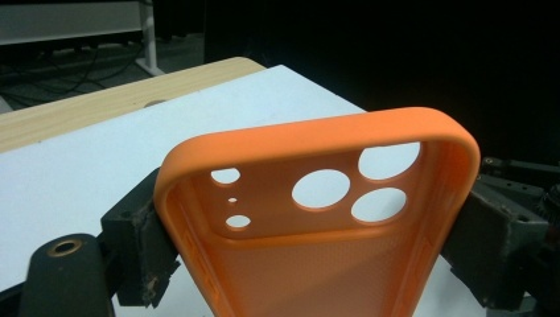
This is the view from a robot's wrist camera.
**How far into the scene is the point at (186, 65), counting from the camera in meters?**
about 1.850 m

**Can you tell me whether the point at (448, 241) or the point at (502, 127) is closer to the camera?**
the point at (448, 241)

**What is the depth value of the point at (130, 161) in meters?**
about 0.290 m

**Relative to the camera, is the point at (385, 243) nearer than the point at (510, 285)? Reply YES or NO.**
NO

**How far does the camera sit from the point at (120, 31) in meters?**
about 1.469 m

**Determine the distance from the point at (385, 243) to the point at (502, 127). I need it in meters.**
about 0.827 m

